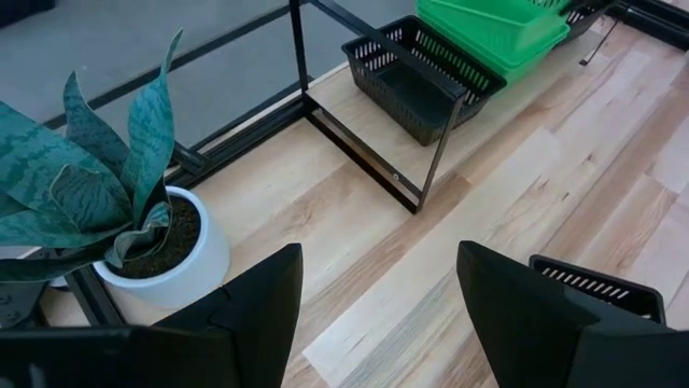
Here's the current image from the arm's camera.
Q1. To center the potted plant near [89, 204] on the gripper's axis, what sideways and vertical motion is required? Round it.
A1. Move 17 centimeters to the left and 2 centimeters down.

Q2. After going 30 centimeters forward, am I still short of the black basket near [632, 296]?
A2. no

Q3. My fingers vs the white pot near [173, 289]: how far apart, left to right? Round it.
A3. Around 16 centimeters to the left.

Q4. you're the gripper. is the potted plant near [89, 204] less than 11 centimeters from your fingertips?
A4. no

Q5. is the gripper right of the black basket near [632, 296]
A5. no

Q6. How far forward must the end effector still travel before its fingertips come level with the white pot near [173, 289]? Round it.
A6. About 16 centimeters.

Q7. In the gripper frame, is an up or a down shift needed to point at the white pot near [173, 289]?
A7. In the gripper's own frame, pointing straight at the white pot near [173, 289] requires the gripper to move down.

